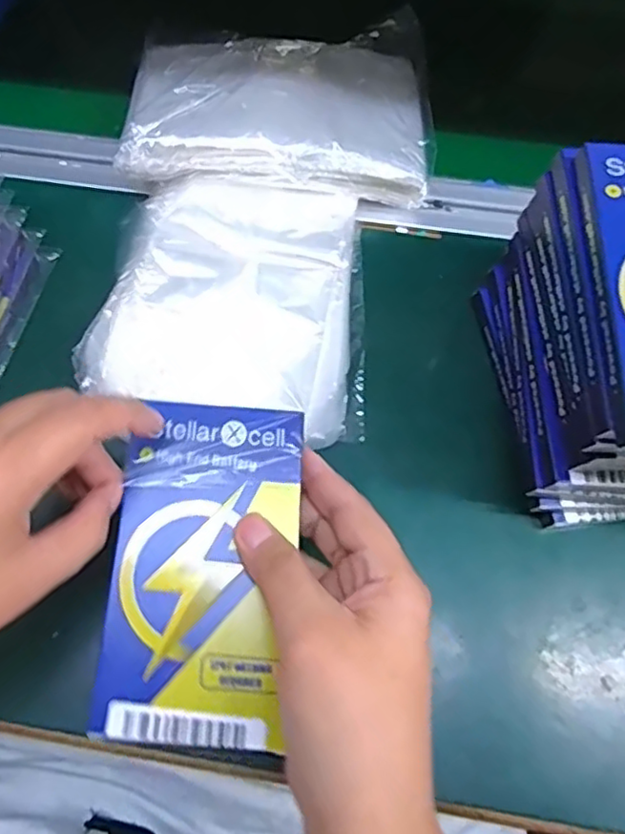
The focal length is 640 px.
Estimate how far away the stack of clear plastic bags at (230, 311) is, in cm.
36.5
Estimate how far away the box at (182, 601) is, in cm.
26.7
